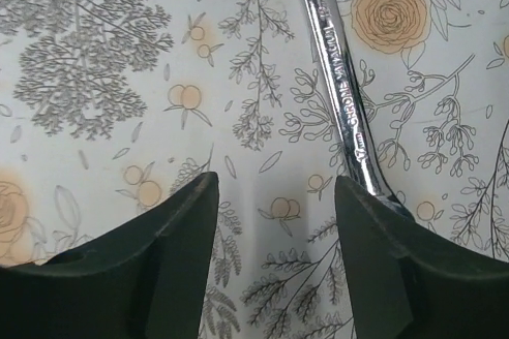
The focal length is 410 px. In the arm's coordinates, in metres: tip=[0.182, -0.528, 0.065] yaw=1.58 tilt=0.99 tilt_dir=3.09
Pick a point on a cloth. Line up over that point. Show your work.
Cloth: at (135, 51)
Where the gripper would land: (269, 183)
Error right in the image ~ -0.062 m
Error up in the image ~ 0.060 m
Image right, in the arm's axes = (cos(yaw), sin(yaw)) = (cos(1.58), sin(1.58)) = (-0.009, 1.000)
Image up, in the arm's axes = (-sin(yaw), cos(yaw)) = (-1.000, -0.009)
Move = error right * image right + error up * image up = -0.062 * (-0.009, 1.000) + 0.060 * (-1.000, -0.009) = (-0.059, -0.063) m
New position = tip + move = (0.182, -0.528) + (-0.059, -0.063) = (0.123, -0.591) m
Length of the move = sqrt((-0.059)**2 + (-0.063)**2) = 0.086 m
Lined up to begin with (within 0.02 m)? 0.086 >= 0.02, so no
